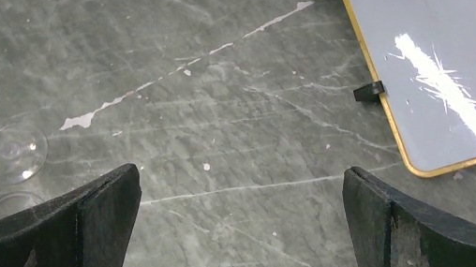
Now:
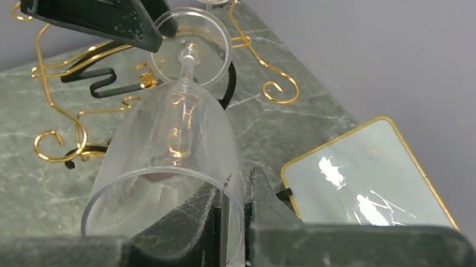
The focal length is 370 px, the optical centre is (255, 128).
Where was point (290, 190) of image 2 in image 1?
out of view
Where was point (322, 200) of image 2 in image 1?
out of view
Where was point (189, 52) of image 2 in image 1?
out of view
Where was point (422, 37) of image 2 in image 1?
out of view
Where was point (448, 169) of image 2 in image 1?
out of view
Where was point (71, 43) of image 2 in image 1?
out of view
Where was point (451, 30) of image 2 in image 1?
out of view
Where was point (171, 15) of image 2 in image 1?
out of view
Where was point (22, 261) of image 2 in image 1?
on the gripper
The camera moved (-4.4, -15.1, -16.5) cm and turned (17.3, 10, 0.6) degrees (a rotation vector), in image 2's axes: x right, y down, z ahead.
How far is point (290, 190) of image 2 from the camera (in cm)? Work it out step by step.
Match in image 1: out of view, so can't triangulate
Depth by eye ≈ 62.9 cm
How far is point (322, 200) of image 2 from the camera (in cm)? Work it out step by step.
Match in image 1: out of view, so can't triangulate
Depth by eye ≈ 60.9 cm
